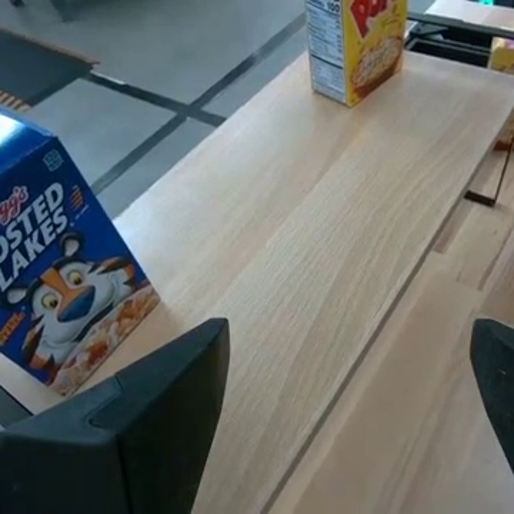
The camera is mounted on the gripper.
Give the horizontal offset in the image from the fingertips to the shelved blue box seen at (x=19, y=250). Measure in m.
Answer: 0.130 m left or so.
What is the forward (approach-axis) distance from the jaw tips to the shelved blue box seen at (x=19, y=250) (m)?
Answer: The shelved blue box seen at (x=19, y=250): 0.079 m.
